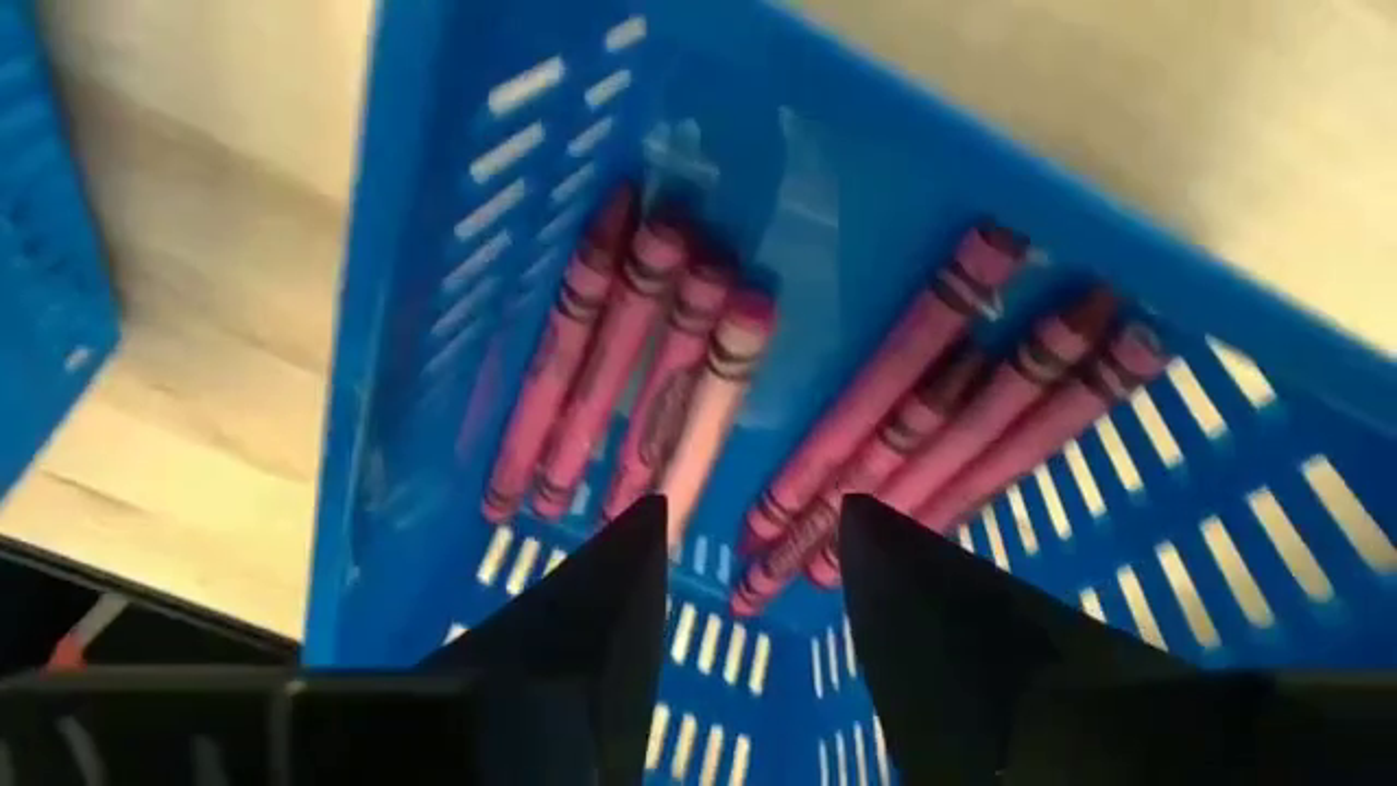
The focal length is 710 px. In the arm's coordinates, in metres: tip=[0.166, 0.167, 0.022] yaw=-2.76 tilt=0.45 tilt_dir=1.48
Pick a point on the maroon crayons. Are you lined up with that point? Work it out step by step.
Maroon crayons: pixel (876, 437)
Spot straight below the gripper: (785, 388)
Error right in the image ~ 0.017 m
Error up in the image ~ -0.004 m
Image right, in the arm's axes = (cos(yaw), sin(yaw)) = (cos(-2.76), sin(-2.76)) = (-0.928, -0.372)
Image up, in the arm's axes = (-sin(yaw), cos(yaw)) = (0.372, -0.928)
Move = error right * image right + error up * image up = 0.017 * (-0.928, -0.372) + (-0.004) * (0.372, -0.928) = (-0.017, -0.003) m
New position = tip + move = (0.166, 0.167) + (-0.017, -0.003) = (0.149, 0.164) m
Length of the move = sqrt((-0.017)**2 + (-0.003)**2) = 0.017 m
Lined up (within 0.02 m)? 0.017 < 0.02, so yes
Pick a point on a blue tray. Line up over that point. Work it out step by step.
Blue tray: pixel (1223, 544)
Spot straight below the gripper: (785, 388)
Error right in the image ~ 0.061 m
Error up in the image ~ 0.011 m (as if seen from straight overhead; perspective puts the point's pixel below the landing spot)
Image right, in the arm's axes = (cos(yaw), sin(yaw)) = (cos(-2.76), sin(-2.76)) = (-0.928, -0.372)
Image up, in the arm's axes = (-sin(yaw), cos(yaw)) = (0.372, -0.928)
Move = error right * image right + error up * image up = 0.061 * (-0.928, -0.372) + 0.011 * (0.372, -0.928) = (-0.053, -0.033) m
New position = tip + move = (0.166, 0.167) + (-0.053, -0.033) = (0.113, 0.134) m
Length of the move = sqrt((-0.053)**2 + (-0.033)**2) = 0.062 m
Lined up before moving (within 0.02 m)? 0.062 >= 0.02, so no
